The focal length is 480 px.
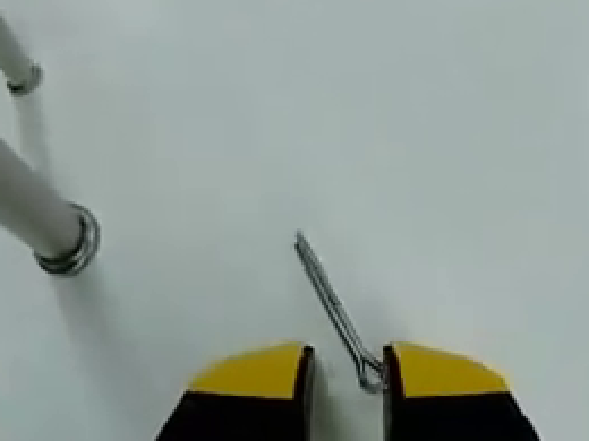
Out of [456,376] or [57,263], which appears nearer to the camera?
[456,376]

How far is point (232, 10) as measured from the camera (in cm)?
19.5

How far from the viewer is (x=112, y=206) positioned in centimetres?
15.9

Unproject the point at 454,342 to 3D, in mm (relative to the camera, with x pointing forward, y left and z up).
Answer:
(131, -45, -37)

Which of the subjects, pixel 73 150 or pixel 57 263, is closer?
pixel 57 263

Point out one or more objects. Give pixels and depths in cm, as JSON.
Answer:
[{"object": "loose cotter pin", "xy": [336, 301], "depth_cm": 13.8}]

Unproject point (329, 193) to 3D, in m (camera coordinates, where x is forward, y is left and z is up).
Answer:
(0.154, -0.011, 0.009)

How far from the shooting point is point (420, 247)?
0.470ft

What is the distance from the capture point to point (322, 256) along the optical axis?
0.477ft

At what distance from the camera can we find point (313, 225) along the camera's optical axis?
150 mm

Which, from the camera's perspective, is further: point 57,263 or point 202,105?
point 202,105

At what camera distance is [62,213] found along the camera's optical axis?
0.456ft

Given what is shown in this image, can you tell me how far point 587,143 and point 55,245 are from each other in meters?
0.19

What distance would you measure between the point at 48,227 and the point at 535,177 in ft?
0.52

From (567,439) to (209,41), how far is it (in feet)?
0.64

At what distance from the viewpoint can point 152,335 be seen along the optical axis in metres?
0.14

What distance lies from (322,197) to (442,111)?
5.5cm

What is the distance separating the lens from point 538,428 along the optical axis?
116 millimetres
